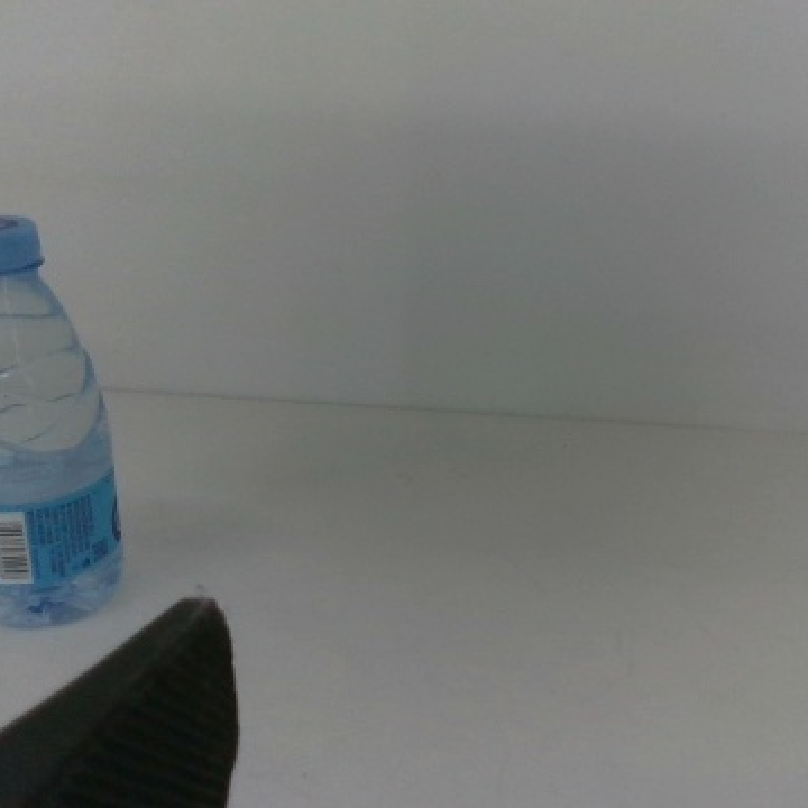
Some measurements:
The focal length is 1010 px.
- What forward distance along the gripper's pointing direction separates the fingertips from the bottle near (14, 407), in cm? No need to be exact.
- Around 26 cm.
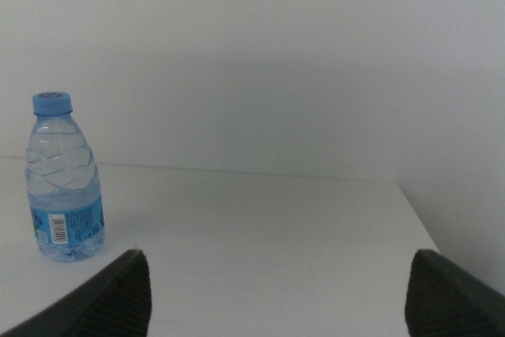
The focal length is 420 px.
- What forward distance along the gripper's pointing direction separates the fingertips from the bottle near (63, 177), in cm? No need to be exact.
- Around 26 cm.
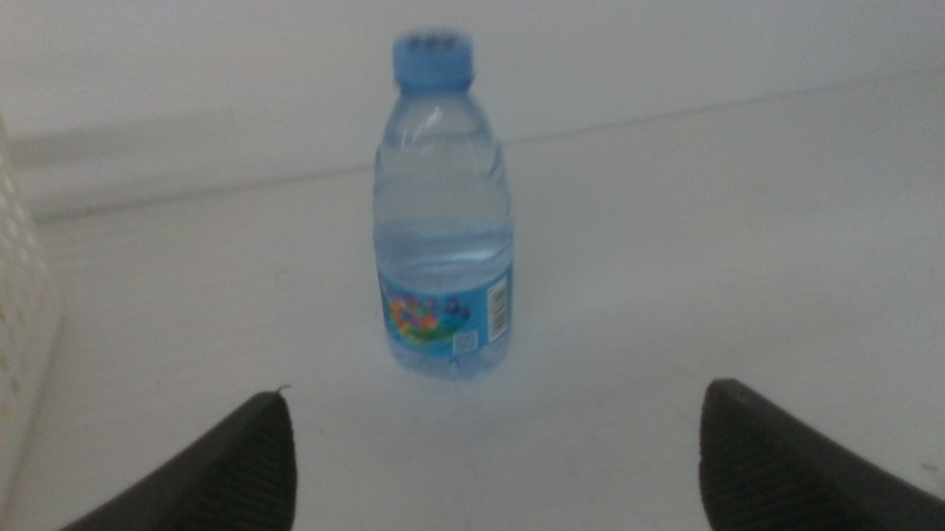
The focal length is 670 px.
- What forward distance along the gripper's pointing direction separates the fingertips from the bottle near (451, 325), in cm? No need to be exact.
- Around 18 cm.
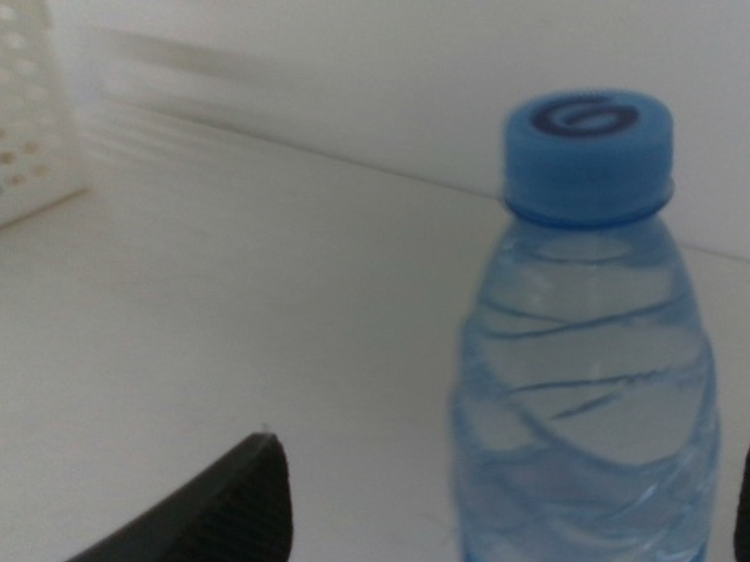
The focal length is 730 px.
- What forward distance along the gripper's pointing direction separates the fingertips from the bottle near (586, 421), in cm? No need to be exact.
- Around 16 cm.
